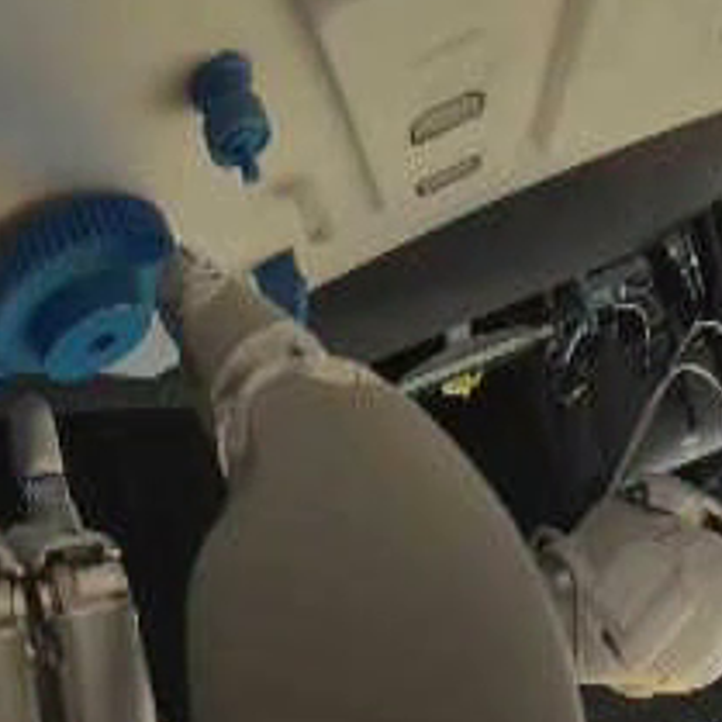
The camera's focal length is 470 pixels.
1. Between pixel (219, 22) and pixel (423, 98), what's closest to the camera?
That would be pixel (219, 22).
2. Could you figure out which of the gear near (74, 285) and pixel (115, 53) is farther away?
The gear near (74, 285) is the more distant one.
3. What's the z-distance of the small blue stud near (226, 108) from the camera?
Maybe 92 millimeters.
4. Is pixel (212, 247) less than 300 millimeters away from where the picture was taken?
Yes
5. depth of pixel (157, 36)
78 millimeters from the camera.
